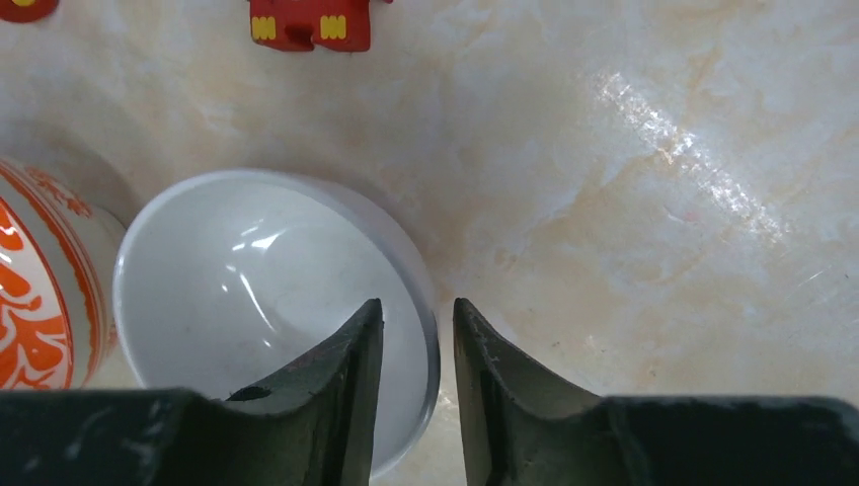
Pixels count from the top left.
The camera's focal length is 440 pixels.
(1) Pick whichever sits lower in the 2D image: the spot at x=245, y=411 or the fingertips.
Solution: the spot at x=245, y=411
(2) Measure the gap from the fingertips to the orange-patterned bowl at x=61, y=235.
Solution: 125 mm
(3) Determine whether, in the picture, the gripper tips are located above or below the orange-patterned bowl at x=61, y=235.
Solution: below
